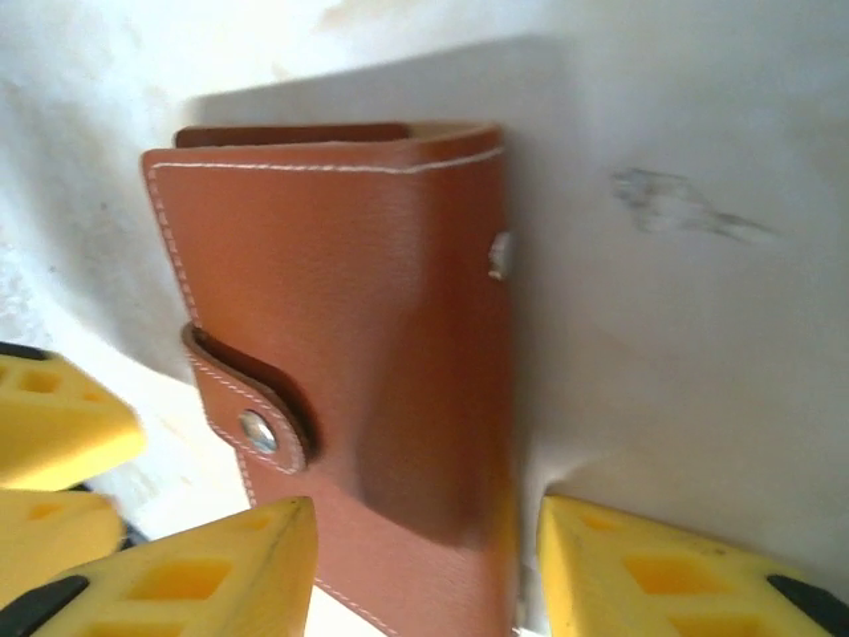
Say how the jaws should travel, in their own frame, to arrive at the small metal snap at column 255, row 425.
left by 34 mm / up by 10 mm / forward by 14 mm
